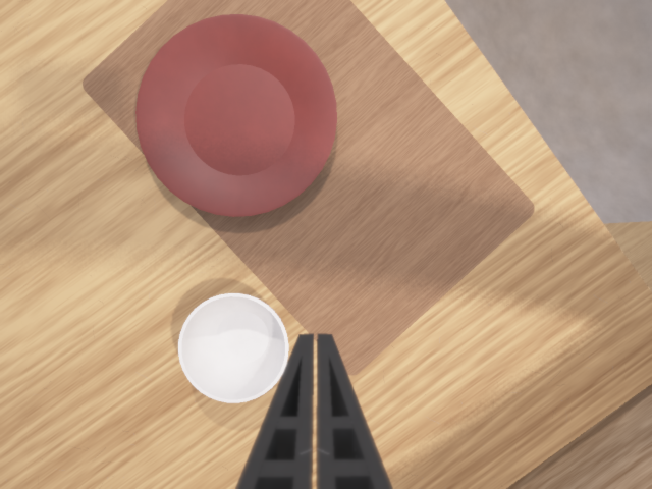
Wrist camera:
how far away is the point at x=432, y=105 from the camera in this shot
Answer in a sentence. The point at x=432, y=105 sits 14.7 inches from the camera.
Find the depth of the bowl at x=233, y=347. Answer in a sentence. The bowl at x=233, y=347 sits 14.7 inches from the camera.
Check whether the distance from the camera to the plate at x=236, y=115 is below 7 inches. No.
